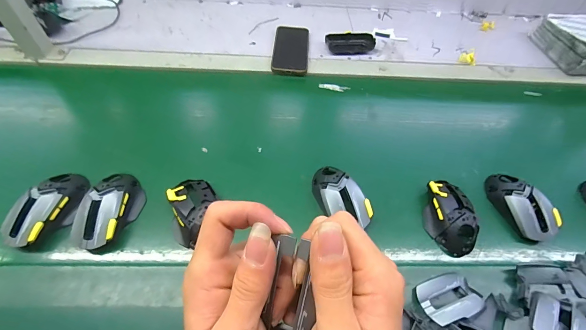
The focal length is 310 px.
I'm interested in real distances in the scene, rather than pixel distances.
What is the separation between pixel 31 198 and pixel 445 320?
21.80 inches

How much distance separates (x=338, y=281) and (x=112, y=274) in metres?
0.355

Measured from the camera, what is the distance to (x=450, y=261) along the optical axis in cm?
43.1

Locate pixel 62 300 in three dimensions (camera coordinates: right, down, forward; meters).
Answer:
(-0.277, 0.162, 0.367)

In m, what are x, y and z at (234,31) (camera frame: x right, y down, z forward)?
(-0.137, -0.311, 0.710)

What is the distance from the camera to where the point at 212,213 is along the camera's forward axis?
17.8 cm

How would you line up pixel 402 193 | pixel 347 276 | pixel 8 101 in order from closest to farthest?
pixel 347 276
pixel 402 193
pixel 8 101

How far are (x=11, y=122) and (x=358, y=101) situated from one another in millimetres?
697

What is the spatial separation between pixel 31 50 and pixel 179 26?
29.1 centimetres

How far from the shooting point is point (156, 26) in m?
0.705

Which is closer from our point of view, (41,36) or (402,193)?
(402,193)

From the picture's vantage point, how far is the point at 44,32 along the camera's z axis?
61.5cm

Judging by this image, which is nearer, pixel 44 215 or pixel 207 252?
pixel 207 252

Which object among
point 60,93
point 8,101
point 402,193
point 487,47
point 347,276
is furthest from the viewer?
point 487,47

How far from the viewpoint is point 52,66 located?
62.0cm

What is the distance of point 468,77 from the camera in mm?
669

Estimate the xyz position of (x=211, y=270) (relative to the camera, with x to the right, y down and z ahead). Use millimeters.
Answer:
(-46, 60, 172)

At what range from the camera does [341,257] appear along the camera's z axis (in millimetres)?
162

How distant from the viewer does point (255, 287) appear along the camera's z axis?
167mm

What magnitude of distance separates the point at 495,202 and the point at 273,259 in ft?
1.511

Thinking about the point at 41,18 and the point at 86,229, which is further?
the point at 41,18

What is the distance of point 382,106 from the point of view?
60.9cm

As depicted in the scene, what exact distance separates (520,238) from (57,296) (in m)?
0.642
